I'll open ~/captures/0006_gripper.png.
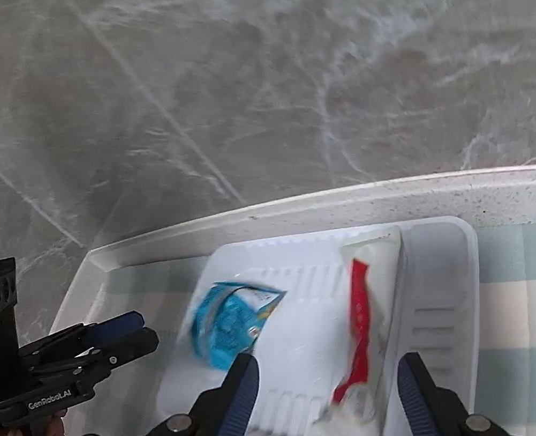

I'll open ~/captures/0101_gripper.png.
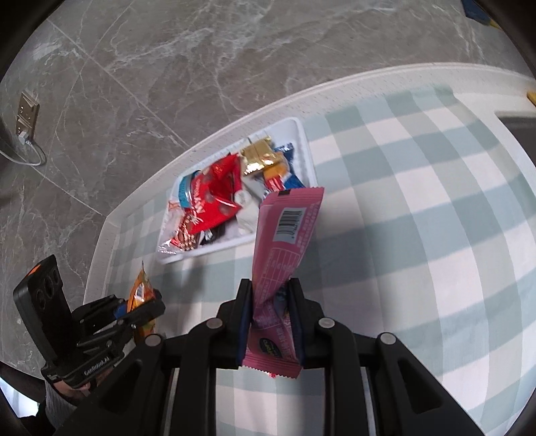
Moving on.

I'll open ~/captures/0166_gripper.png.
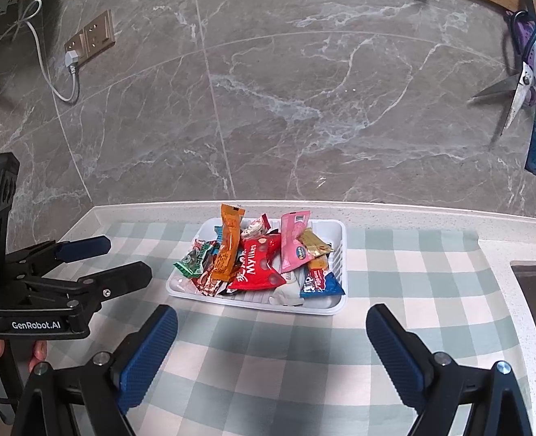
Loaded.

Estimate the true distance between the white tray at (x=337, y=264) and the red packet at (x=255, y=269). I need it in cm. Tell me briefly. About 13.6cm, straight-line.
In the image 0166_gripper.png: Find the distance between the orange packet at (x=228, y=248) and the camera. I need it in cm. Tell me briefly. It's 37.6cm away.
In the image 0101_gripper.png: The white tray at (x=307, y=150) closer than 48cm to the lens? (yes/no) yes
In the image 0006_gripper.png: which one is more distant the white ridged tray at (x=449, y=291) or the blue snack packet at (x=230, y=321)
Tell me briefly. The blue snack packet is more distant.
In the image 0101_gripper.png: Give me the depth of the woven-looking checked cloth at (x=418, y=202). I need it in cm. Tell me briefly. About 16.9cm from the camera.
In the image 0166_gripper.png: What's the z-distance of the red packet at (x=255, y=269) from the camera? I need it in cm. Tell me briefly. Close to 31.9cm.
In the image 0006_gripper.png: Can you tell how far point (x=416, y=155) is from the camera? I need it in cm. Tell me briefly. It's roughly 21.9cm from the lens.
